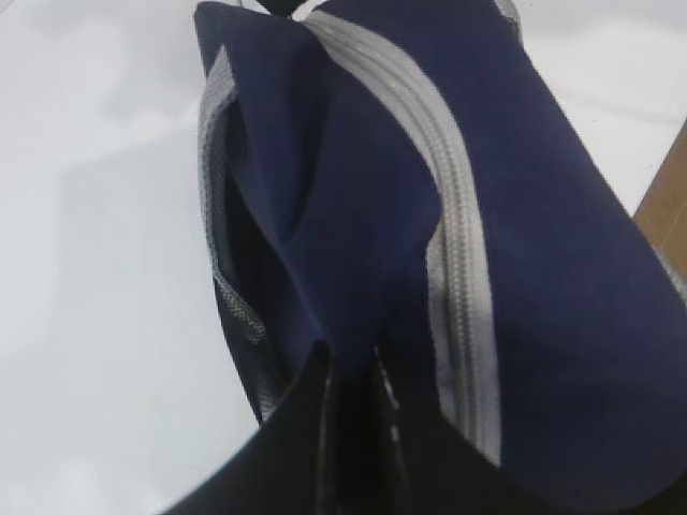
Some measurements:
point 132,449 depth (from camera) (millimeters) = 363
line length point 132,449 to point 637,203 (millimeters) = 393
measured depth of point 176,147 (millimeters) = 439
Distance (point 664,236, point 176,147) (millimeters) = 1021
